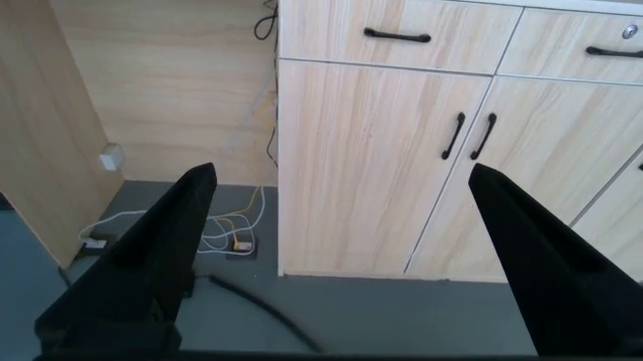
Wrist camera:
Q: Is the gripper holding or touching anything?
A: No, the gripper's jaws are open and nothing is between them.
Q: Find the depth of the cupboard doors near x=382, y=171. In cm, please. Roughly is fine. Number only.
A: 87
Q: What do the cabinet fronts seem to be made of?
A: Light wood or wood-look board
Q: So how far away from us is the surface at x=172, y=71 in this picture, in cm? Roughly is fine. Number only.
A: 118
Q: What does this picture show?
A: Two black gripper jaws are open in front of a light-coloured cabinet with black handles, with some cables lying on the grey floor to the left.
